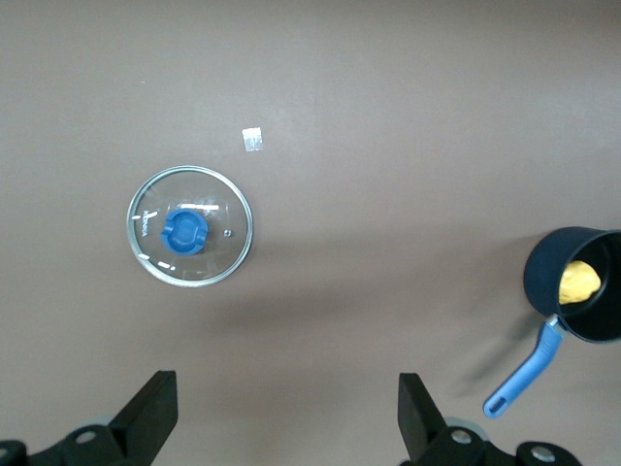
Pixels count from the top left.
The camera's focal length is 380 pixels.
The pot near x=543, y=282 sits 22 inches from the camera.
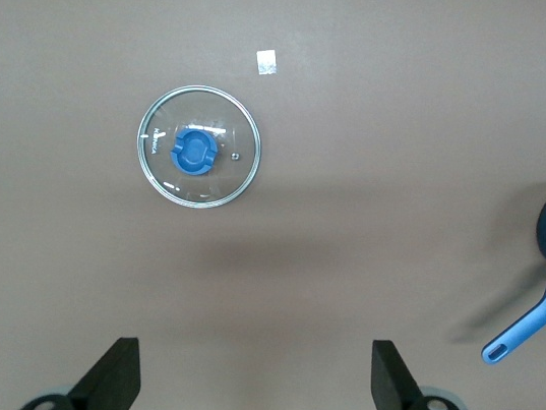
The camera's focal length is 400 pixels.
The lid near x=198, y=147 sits 21 inches from the camera.
